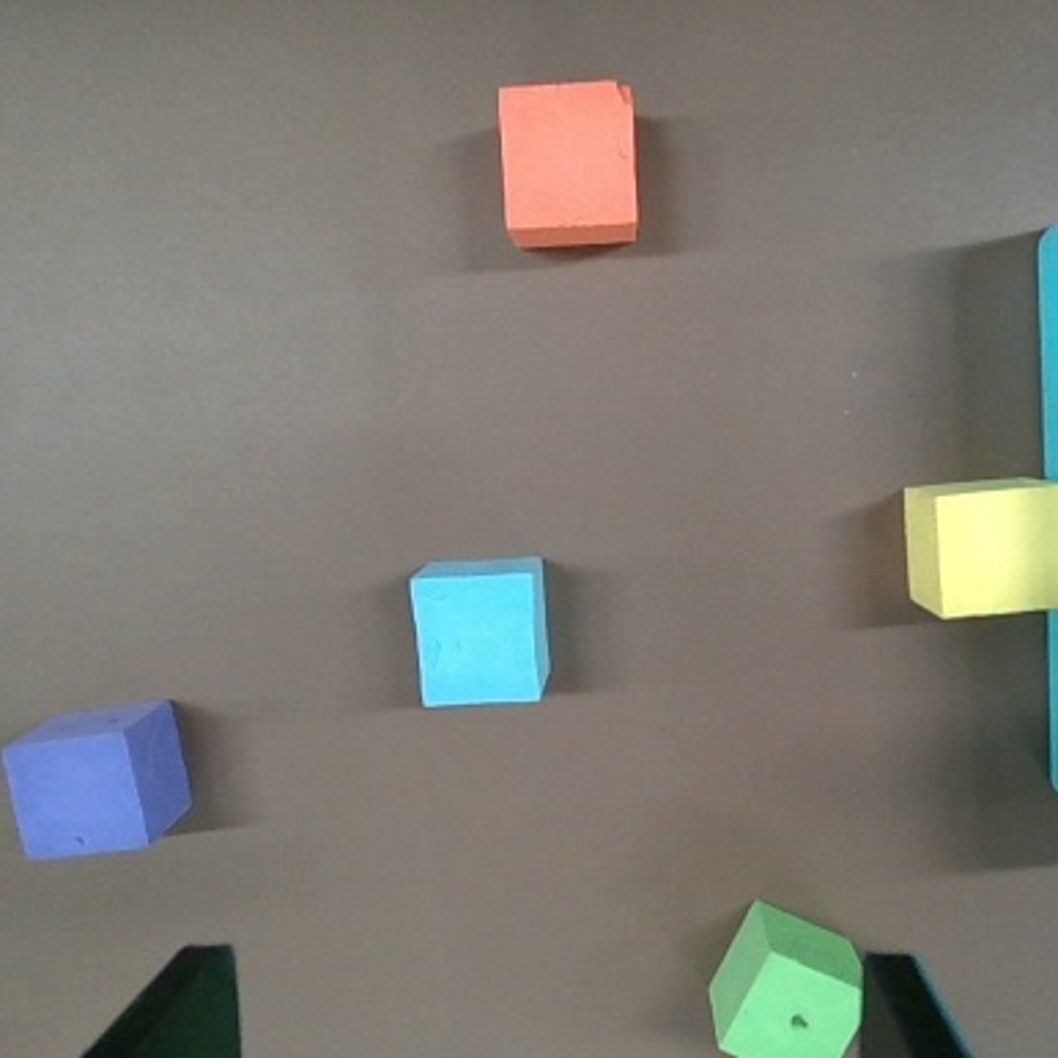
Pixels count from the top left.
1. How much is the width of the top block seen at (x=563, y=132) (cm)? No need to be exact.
The top block seen at (x=563, y=132): about 6 centimetres.
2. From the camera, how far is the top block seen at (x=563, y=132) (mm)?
About 472 millimetres from the camera.
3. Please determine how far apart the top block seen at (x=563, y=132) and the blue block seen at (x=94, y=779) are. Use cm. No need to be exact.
Around 38 centimetres, point to point.
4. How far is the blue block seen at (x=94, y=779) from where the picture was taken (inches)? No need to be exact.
Looks like 20 inches.
